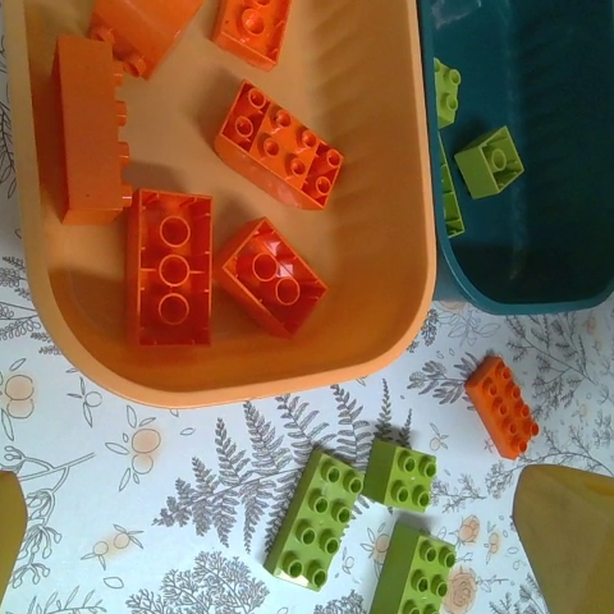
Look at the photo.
| object length the lime green two-by-four brick at <306, 544> | 62 millimetres |
| camera range to the lime green two-by-four brick at <306, 544> | 243 millimetres |
